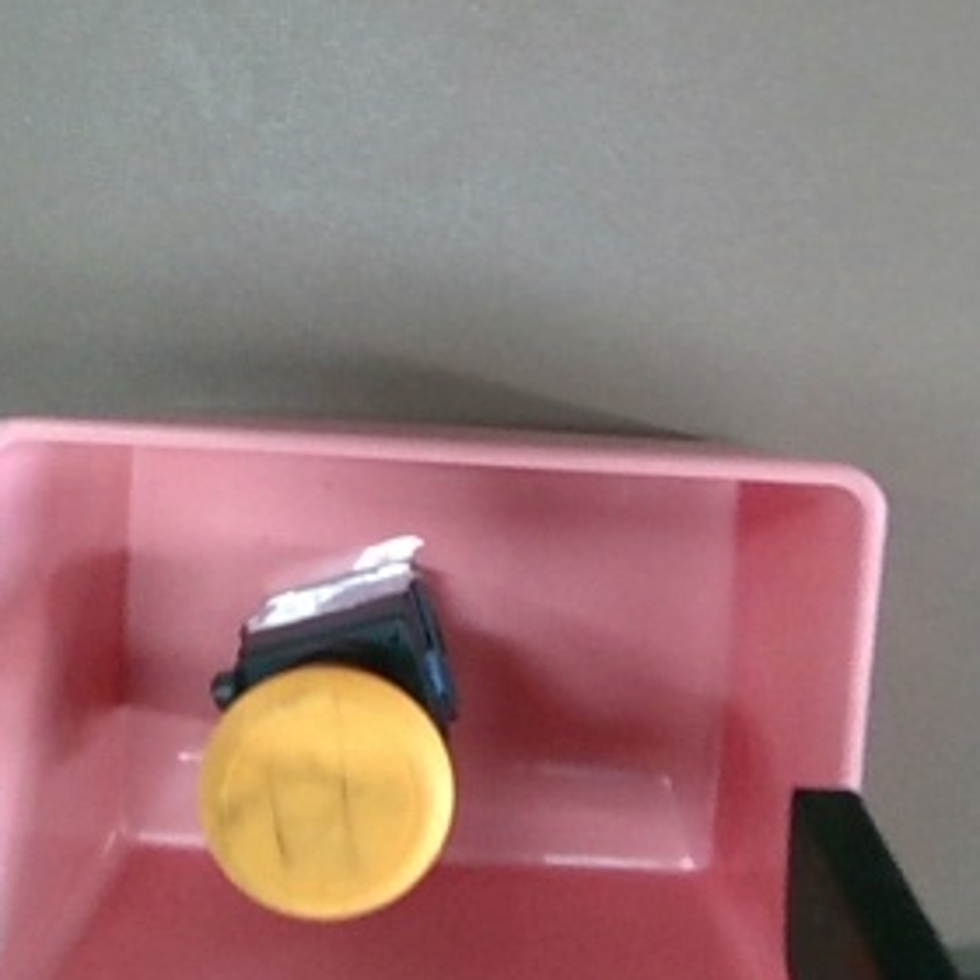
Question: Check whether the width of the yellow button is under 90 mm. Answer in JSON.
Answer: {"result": true}

